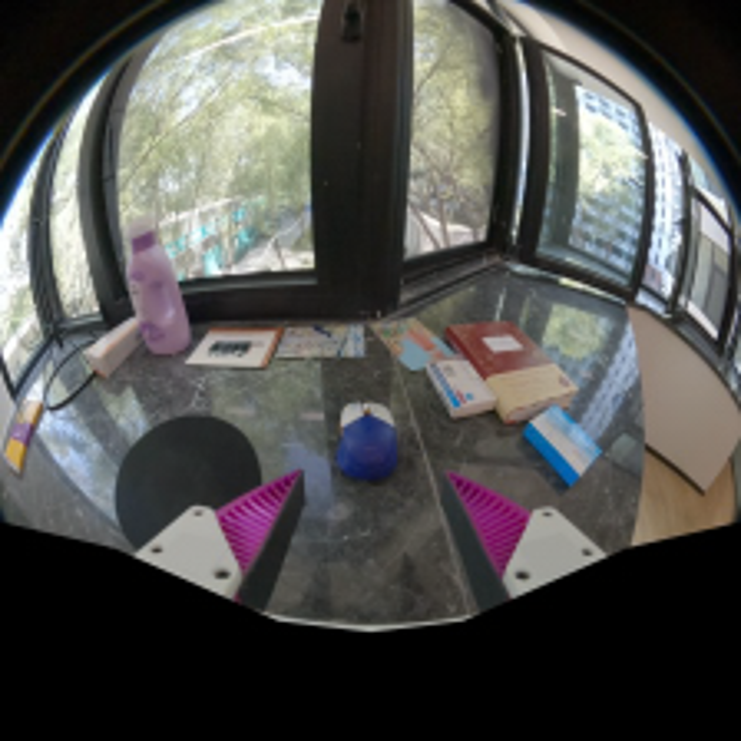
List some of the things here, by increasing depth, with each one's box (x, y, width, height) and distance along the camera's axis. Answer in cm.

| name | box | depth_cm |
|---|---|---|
| black round mat | [116, 417, 145, 132] | 29.1 |
| blue and white box | [523, 407, 79, 79] | 29.5 |
| blue computer mouse | [337, 404, 60, 76] | 29.8 |
| pink plastic bottle | [126, 215, 66, 139] | 37.9 |
| dark red book | [443, 321, 136, 102] | 38.4 |
| blue and white box | [427, 357, 69, 60] | 39.6 |
| colorful paper map | [275, 324, 89, 33] | 51.0 |
| colorful paper map | [370, 318, 83, 52] | 51.9 |

